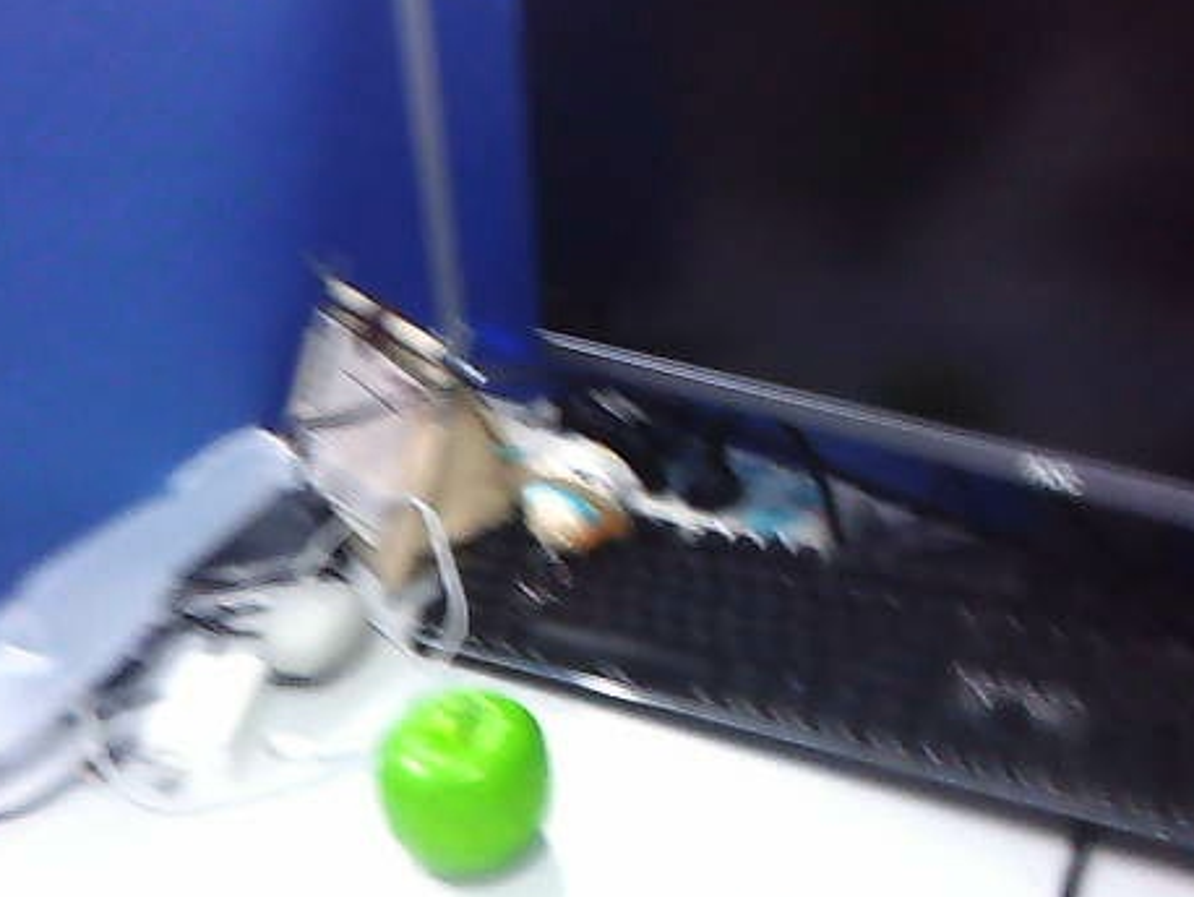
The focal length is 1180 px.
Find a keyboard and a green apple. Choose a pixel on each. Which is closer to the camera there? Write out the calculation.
Keyboard: at (971, 671), depth ≈ 57.1 cm
Green apple: at (465, 767), depth ≈ 50.3 cm
Comparison: 50.3 < 57.1
Closer: green apple
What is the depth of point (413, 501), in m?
0.711
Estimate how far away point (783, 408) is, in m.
0.616
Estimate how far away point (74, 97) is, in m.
0.698
